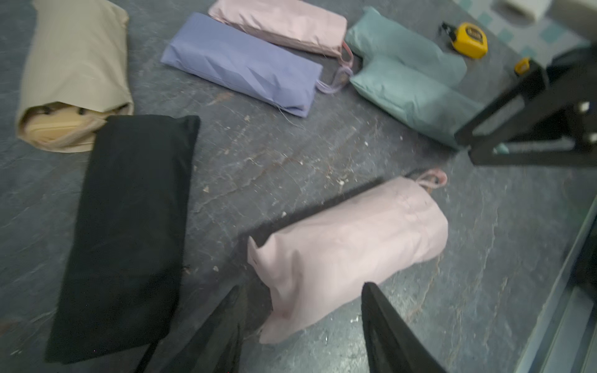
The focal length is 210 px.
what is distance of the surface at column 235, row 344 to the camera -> 8.8 centimetres or so.
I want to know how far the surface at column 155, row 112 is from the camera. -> Approximately 22.0 centimetres.
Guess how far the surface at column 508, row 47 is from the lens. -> It's 44.1 centimetres away.
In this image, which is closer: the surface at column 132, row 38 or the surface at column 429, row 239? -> The surface at column 429, row 239 is closer.
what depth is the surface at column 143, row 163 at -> It's roughly 15.8 centimetres from the lens.
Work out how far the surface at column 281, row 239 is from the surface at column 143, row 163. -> approx 11.8 centimetres
